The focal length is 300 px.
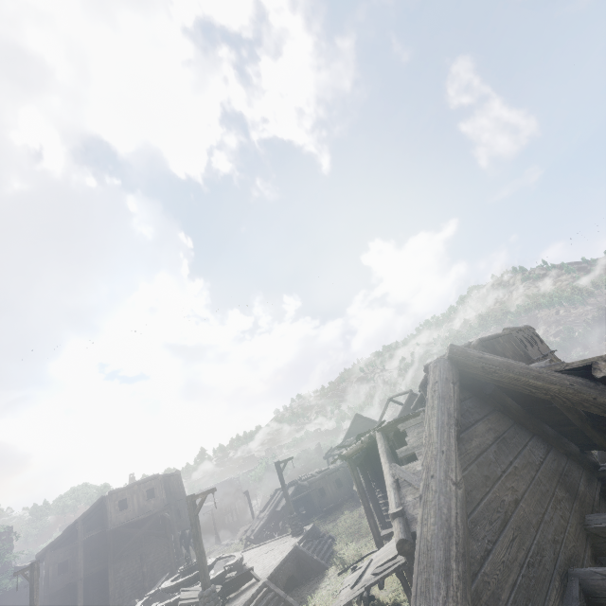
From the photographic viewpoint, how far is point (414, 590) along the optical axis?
8.47 ft

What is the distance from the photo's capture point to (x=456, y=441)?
3.92 meters

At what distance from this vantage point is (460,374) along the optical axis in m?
5.08

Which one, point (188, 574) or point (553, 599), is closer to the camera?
point (553, 599)

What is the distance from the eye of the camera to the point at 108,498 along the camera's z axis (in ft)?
92.5

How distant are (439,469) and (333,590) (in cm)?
1650

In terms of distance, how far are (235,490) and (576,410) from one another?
290ft

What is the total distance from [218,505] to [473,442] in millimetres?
76843

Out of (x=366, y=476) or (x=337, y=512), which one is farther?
(x=337, y=512)

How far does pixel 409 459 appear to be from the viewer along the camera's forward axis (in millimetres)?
21047

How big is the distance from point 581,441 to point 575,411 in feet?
7.57

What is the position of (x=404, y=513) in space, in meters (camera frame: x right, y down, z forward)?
(3.58, 7.41, 10.66)

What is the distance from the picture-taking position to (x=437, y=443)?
3621mm

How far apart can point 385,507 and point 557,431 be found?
49.1ft

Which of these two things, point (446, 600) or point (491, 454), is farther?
point (491, 454)

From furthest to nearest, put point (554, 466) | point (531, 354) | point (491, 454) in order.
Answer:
point (531, 354)
point (554, 466)
point (491, 454)

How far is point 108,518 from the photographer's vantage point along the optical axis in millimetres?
27453

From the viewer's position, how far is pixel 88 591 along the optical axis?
29.1m

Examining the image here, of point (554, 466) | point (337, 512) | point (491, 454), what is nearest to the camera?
point (491, 454)

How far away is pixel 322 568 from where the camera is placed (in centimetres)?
1758

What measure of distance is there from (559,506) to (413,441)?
386 inches

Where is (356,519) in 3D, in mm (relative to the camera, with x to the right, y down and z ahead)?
(4384, 17729, 24828)

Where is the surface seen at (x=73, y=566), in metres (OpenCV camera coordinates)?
(-21.23, 24.38, 28.02)
